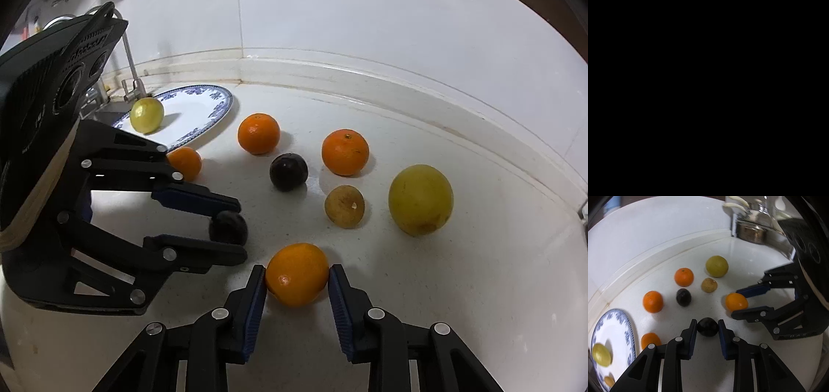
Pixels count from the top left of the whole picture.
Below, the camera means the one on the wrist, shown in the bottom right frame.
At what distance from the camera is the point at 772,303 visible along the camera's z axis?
0.521 ft

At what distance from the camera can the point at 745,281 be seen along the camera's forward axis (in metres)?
0.203

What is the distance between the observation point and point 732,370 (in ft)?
0.302

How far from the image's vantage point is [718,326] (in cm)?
11.5

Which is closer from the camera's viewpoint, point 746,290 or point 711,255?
point 746,290

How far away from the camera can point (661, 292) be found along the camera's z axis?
0.612 feet

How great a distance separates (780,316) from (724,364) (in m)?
0.091

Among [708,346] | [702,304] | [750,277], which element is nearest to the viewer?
[708,346]

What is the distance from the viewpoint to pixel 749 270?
0.233 m

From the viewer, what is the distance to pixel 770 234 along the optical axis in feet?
1.494

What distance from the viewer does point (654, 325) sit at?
0.137m

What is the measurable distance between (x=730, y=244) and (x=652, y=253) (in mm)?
342

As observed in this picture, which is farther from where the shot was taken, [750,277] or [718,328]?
[750,277]

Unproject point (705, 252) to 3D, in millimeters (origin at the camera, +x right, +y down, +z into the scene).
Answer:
(-7, -166, 309)

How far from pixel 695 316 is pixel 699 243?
340mm

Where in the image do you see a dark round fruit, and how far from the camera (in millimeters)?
[707,326], 108 millimeters

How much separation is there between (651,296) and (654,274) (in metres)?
0.134

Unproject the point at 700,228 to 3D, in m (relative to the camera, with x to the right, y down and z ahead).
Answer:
(-0.031, -0.308, 0.323)
